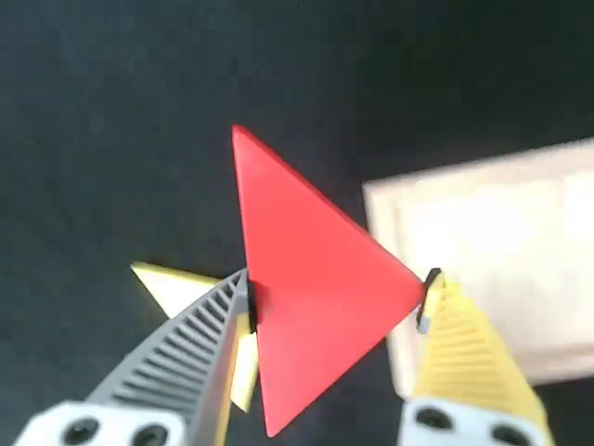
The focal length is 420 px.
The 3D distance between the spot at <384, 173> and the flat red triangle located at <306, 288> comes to 94 mm.
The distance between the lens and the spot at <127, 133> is 193 mm.
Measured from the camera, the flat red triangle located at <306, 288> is 117 mm away.
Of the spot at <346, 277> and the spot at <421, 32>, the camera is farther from the spot at <421, 32>.
